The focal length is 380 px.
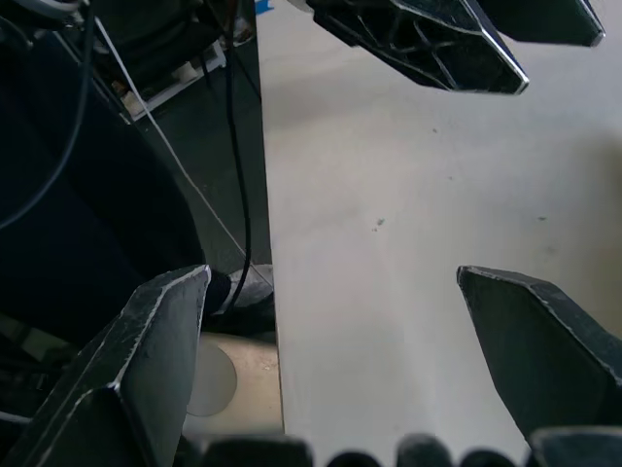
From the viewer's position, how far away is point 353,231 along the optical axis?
182 millimetres

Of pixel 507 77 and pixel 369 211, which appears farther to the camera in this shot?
pixel 369 211

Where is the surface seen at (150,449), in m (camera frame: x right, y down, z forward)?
(-0.027, 0.036, 0.063)

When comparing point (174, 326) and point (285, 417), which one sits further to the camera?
point (285, 417)

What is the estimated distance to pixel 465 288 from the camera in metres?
0.101

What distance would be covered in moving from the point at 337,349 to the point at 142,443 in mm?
96

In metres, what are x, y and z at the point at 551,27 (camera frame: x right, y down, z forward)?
(0.087, -0.074, 0.137)

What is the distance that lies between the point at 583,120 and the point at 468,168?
0.063 metres

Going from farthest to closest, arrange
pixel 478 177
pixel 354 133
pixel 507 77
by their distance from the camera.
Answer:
1. pixel 354 133
2. pixel 478 177
3. pixel 507 77

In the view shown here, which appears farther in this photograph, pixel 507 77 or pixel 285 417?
pixel 285 417

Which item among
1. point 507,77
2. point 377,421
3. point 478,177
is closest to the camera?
point 507,77

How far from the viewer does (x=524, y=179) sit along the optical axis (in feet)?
0.570

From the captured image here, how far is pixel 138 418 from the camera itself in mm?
61

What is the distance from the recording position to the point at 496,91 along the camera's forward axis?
0.096 meters

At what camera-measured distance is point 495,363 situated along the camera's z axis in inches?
3.36

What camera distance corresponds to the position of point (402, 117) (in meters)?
0.222

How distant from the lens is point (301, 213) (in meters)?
0.198

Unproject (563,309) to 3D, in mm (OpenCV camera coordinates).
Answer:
(46, 14, 68)

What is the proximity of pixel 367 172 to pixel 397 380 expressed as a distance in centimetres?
10.8

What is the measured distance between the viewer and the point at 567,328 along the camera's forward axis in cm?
6.4

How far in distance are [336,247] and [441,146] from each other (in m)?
0.080

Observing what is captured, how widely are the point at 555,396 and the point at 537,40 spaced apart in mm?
134

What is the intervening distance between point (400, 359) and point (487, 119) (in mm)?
140
